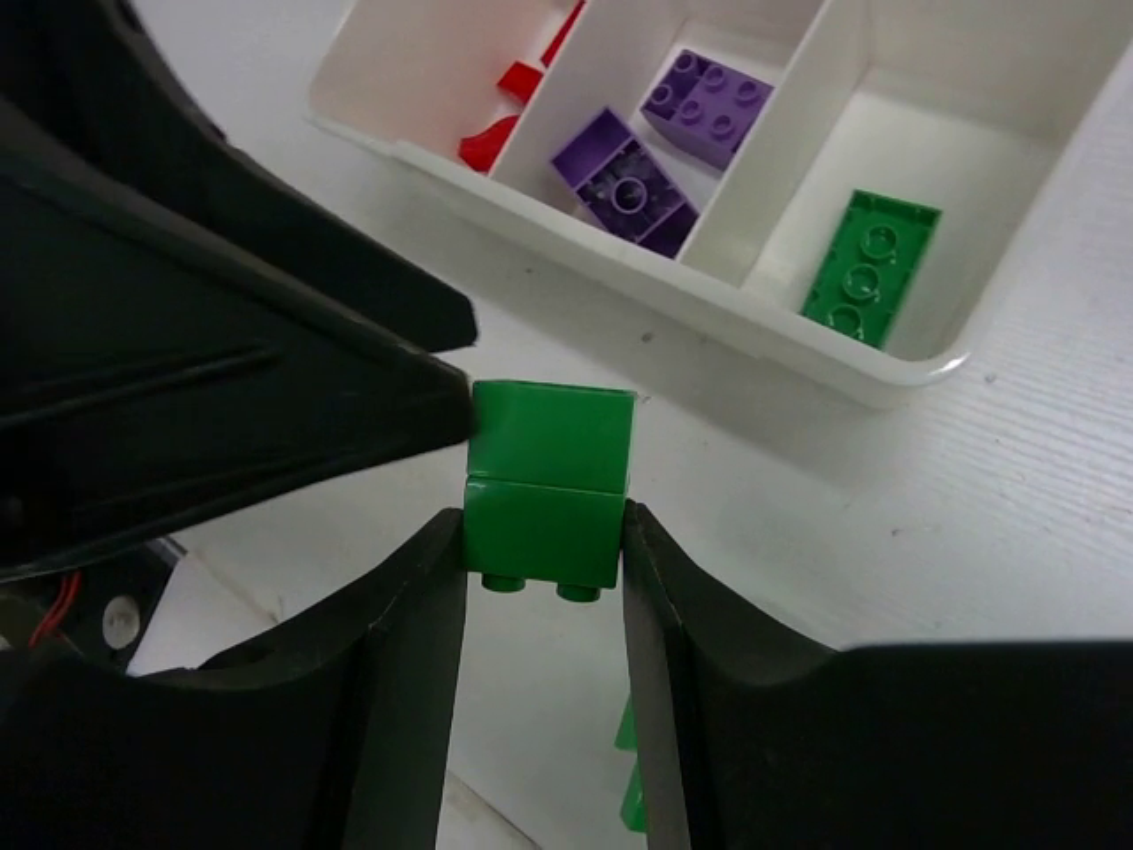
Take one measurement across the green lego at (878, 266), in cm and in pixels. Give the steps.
Real size ~ 3.1 cm
Opposite edges: (830, 245), (911, 281)
Size in the image = sqrt((911 - 830)**2 + (281 - 245)**2) = 89 px
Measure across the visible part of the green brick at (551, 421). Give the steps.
Real size ~ 1.9 cm
Opposite edges: (545, 483), (555, 385)
Size in the image = sqrt((555 - 545)**2 + (483 - 385)**2) = 99 px
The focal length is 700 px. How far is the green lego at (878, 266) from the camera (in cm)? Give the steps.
Distance = focal length * real size / size in the image = 700 * 3.1 / 89 = 24.4 cm
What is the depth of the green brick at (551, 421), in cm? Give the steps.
Distance = focal length * real size / size in the image = 700 * 1.9 / 99 = 13.4 cm
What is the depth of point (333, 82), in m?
0.279
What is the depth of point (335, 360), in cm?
11.4
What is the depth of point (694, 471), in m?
0.281
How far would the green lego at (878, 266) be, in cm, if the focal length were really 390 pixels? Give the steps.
Distance = focal length * real size / size in the image = 390 * 3.1 / 89 = 13.6 cm
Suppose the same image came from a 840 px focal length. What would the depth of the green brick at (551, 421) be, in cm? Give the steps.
Distance = focal length * real size / size in the image = 840 * 1.9 / 99 = 16.1 cm
